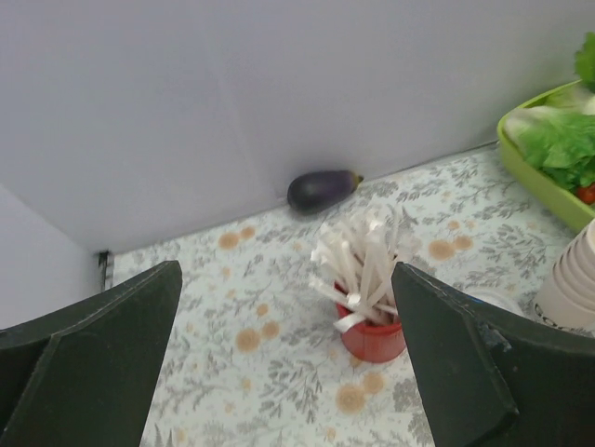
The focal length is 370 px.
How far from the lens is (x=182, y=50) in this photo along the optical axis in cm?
48.2

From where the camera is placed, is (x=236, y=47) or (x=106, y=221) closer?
(x=236, y=47)

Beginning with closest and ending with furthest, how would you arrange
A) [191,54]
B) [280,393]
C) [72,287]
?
[191,54] < [280,393] < [72,287]

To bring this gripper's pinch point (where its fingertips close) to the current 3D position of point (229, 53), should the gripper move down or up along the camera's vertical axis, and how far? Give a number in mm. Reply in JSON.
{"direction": "up", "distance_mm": 256}

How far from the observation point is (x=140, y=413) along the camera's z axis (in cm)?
11.1

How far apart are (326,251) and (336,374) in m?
0.220

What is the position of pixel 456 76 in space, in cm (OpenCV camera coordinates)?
(28.0, -25.1, 60.7)

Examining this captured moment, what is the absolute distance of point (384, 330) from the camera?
0.419 meters

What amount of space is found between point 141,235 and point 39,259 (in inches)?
7.10

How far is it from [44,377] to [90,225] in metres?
0.698

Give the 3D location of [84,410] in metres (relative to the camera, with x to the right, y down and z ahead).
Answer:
(-0.046, 0.041, 0.081)

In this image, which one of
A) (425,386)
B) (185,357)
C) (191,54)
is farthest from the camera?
(185,357)

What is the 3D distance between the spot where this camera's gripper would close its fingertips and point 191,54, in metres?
0.440

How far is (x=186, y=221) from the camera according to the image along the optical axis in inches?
28.57

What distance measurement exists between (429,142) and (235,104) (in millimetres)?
385

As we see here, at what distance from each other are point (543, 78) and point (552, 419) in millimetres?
782

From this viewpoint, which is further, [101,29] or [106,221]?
[106,221]

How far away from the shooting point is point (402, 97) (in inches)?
24.24

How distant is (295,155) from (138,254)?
37.1 cm

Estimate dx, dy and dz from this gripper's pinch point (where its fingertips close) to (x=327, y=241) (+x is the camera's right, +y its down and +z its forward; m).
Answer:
(0.046, -0.001, 0.282)

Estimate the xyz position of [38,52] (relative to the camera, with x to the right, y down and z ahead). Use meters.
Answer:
(-0.311, -0.215, 0.445)

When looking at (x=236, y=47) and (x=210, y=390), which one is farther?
(x=210, y=390)

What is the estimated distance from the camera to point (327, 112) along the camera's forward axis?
606 mm

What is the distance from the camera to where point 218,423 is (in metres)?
0.529

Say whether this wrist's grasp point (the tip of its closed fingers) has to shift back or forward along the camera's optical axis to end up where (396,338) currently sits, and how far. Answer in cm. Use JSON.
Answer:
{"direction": "forward", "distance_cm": 30.7}

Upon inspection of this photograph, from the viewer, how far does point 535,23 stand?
0.564 metres

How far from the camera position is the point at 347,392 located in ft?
1.716
